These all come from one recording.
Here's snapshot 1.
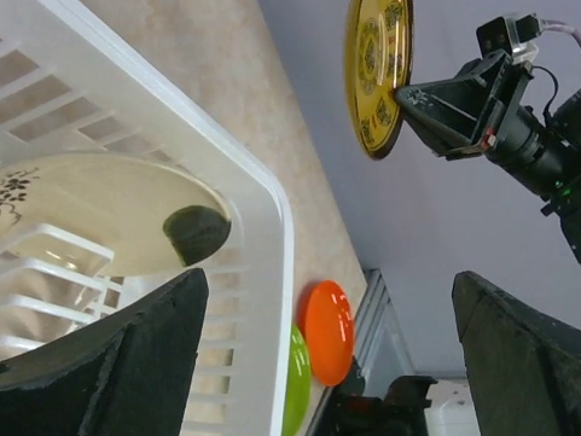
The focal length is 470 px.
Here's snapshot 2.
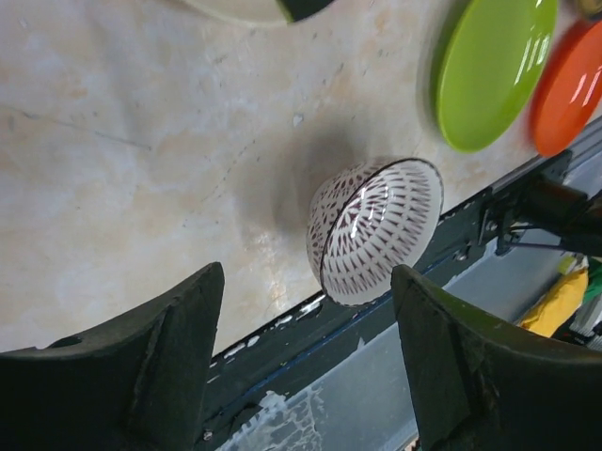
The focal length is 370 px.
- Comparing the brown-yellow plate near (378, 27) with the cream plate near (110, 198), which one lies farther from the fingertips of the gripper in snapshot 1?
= brown-yellow plate
